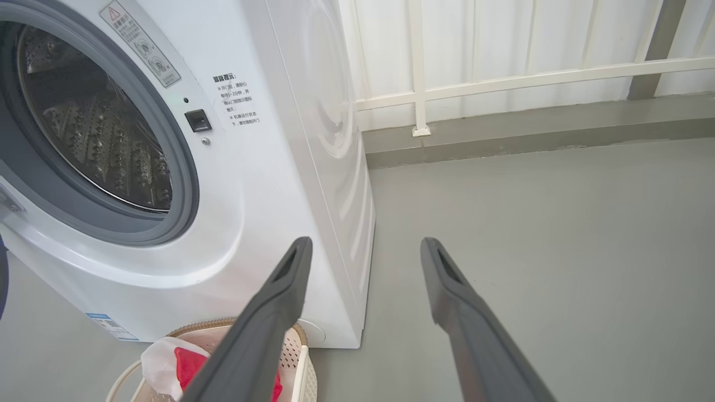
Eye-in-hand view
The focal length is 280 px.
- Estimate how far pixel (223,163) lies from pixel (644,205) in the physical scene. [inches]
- They're about 41.6 in apart.
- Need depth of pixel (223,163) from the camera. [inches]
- It's about 13.1 in away.
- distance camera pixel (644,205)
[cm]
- About 73.8 cm.
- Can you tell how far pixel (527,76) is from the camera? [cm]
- I'd say 110.2 cm.
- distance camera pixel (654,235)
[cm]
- About 65.0 cm from the camera.
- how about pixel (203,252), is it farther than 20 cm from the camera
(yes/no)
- Yes.
